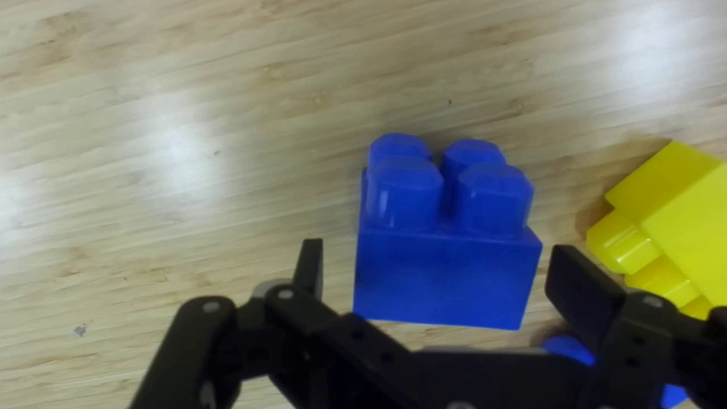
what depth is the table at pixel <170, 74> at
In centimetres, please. Its depth is about 18.0 centimetres.
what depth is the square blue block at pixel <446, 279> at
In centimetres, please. Its depth is about 14.6 centimetres.
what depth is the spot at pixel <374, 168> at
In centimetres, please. Its depth is about 14.7 centimetres.
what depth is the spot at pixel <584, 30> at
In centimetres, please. Its depth is about 16.7 centimetres.
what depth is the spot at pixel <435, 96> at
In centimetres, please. Its depth is about 18.0 centimetres.
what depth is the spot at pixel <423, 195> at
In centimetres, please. Its depth is about 13.8 centimetres.
